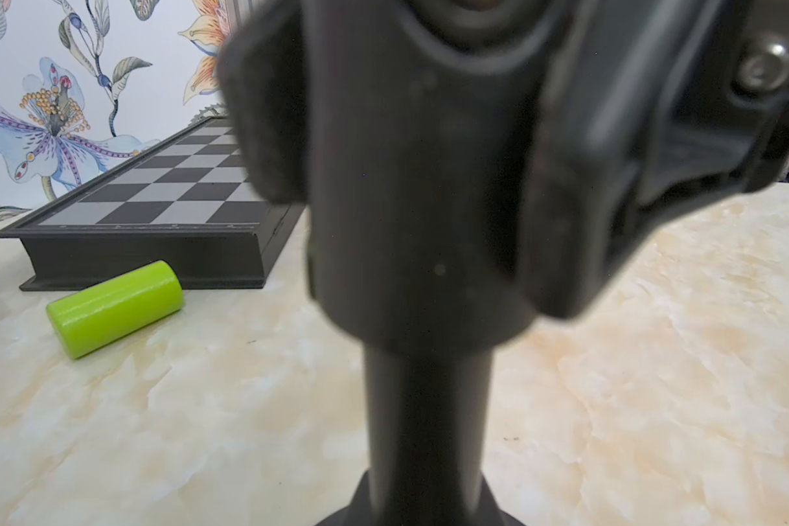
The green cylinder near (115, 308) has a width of 30mm.
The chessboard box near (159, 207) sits 305mm from the camera.
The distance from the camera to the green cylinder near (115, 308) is 231mm.
